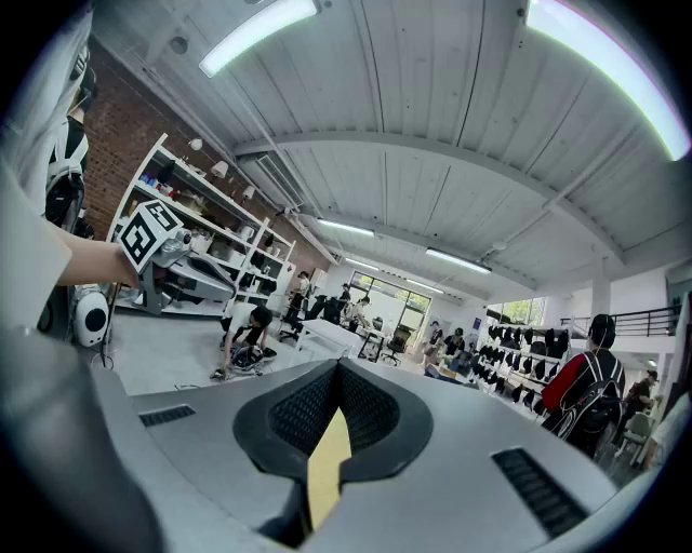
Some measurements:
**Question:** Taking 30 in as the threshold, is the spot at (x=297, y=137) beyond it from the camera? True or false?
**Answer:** true

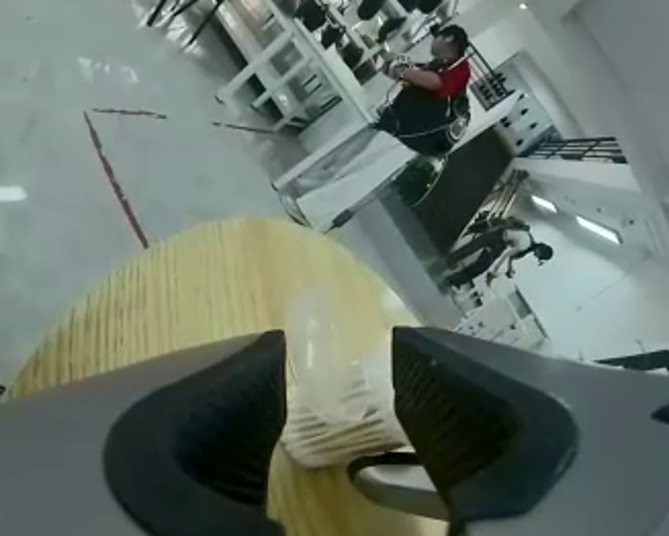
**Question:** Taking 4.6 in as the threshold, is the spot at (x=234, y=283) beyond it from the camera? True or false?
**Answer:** true

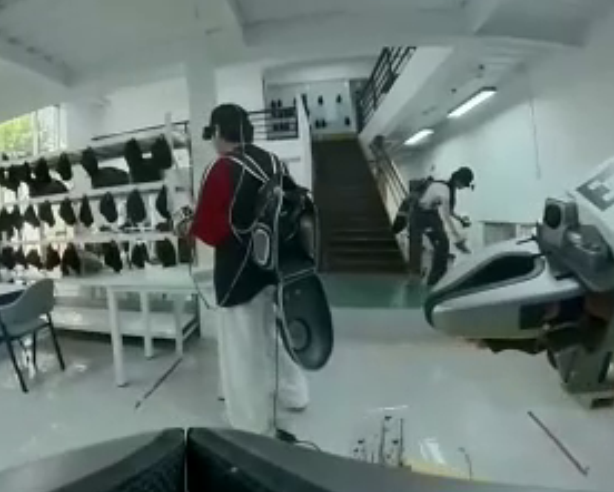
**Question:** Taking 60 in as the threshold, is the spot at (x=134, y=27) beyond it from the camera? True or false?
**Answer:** true

